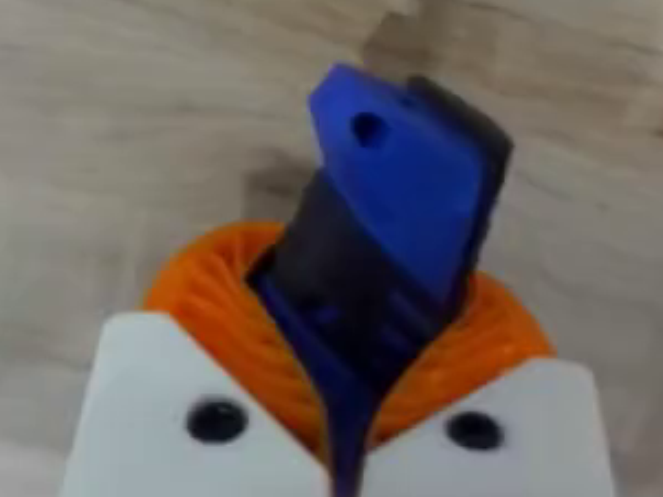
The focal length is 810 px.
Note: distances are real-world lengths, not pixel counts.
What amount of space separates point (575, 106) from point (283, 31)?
0.081 meters

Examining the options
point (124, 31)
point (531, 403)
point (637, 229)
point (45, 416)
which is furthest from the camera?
point (45, 416)

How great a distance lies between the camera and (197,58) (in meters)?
0.211

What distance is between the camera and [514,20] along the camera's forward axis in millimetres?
208

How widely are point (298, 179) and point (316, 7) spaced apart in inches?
1.85

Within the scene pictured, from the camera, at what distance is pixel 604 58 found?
0.213m

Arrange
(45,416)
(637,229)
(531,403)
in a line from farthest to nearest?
1. (45,416)
2. (637,229)
3. (531,403)

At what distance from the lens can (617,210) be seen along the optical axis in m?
0.229

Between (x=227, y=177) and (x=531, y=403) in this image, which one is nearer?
(x=531, y=403)

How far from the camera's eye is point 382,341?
0.173 meters

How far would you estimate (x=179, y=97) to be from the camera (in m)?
0.215

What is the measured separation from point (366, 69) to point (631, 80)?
2.78 inches

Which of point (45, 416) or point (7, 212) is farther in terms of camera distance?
point (45, 416)

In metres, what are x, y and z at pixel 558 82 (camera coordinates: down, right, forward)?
(-0.045, 0.061, 0.215)

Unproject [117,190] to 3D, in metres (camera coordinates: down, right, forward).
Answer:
(-0.016, -0.060, 0.225)

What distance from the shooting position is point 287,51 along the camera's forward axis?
0.211 m

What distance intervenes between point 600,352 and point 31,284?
171 millimetres

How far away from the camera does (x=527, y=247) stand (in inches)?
9.18

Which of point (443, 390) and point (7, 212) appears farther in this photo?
point (7, 212)

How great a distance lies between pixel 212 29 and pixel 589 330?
140 mm

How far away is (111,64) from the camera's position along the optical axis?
21.1 cm

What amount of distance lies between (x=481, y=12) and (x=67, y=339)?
15.2 centimetres

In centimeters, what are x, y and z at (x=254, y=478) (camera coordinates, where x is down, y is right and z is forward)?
(3.6, -1.2, 12.8)
